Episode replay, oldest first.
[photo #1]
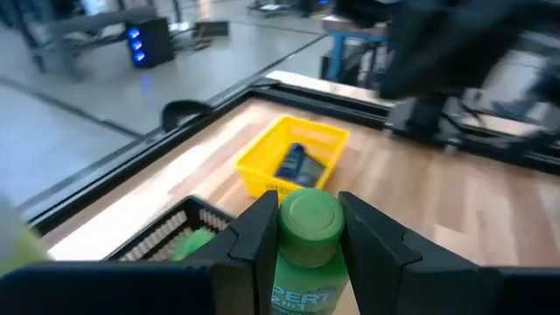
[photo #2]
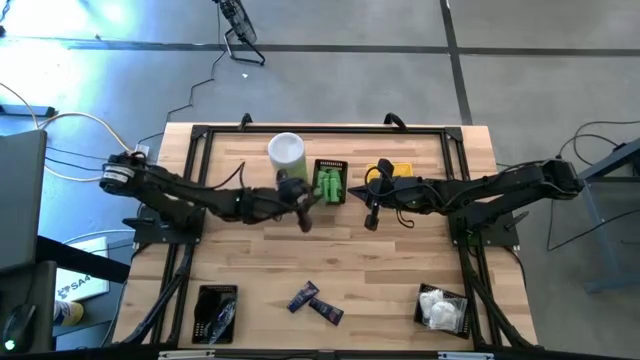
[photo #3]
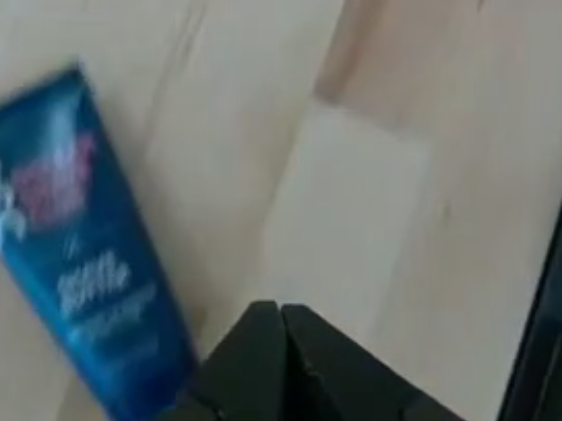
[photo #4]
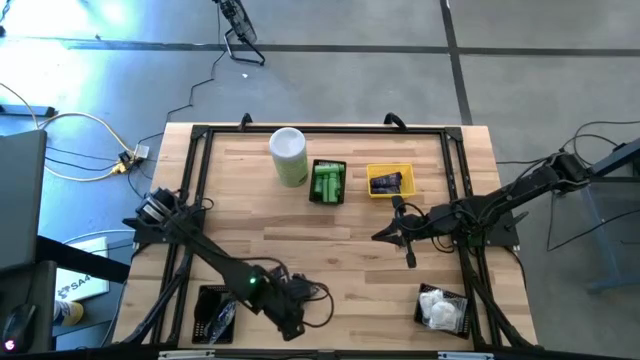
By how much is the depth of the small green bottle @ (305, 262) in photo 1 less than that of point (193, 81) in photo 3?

0.1 m

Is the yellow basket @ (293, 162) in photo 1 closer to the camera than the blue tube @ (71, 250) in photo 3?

no

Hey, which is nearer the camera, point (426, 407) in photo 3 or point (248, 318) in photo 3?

point (426, 407) in photo 3

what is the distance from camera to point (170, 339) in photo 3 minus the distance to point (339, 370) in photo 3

0.1 m

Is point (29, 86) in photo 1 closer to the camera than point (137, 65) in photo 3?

no

